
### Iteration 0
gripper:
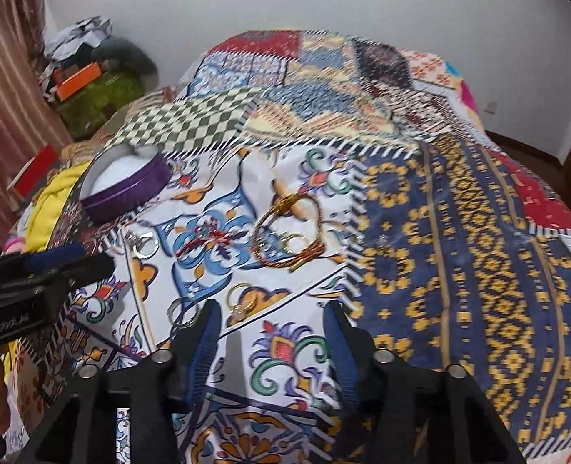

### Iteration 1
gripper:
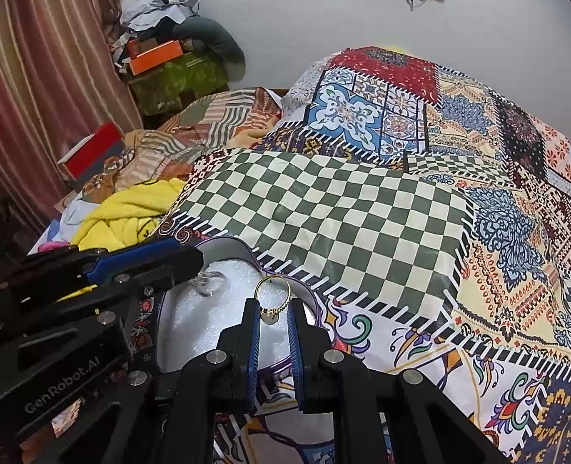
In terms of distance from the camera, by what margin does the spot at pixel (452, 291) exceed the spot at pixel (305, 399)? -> 7.3 centimeters.
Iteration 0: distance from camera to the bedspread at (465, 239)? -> 14.3 centimeters.
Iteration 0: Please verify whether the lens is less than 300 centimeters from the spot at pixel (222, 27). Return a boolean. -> True
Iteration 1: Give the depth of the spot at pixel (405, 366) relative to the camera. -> 12.7 centimeters.
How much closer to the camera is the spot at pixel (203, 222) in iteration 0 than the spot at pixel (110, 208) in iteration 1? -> 11.6 centimeters.
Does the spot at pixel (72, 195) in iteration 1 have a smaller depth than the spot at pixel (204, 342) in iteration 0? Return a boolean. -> False
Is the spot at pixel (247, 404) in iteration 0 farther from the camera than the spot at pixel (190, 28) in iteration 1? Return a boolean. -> False
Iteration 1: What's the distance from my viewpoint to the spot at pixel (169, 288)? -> 11.0 centimeters.
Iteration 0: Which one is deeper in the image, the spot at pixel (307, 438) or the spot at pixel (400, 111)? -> The spot at pixel (400, 111).
